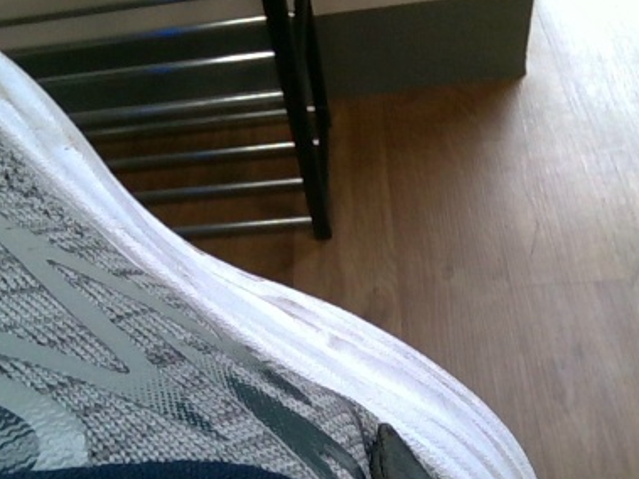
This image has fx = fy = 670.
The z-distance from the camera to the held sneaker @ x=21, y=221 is 0.12m.
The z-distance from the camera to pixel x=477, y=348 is 0.64m.
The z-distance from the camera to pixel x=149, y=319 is 0.10m.
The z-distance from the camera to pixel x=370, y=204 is 0.77m.
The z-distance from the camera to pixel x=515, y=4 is 0.78m.
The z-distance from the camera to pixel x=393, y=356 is 0.14m.
